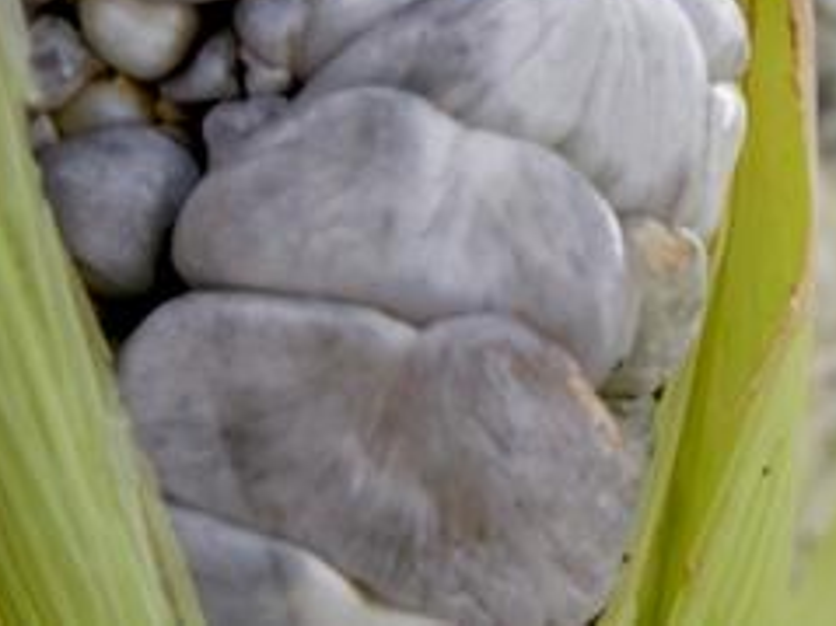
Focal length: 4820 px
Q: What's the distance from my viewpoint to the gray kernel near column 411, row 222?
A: It's about 0.310 m away.
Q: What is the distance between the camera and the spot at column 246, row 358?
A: About 0.311 m from the camera.
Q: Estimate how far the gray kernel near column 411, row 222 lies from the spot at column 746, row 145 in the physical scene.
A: Roughly 0.031 m in a straight line.
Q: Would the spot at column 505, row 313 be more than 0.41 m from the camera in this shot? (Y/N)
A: N.
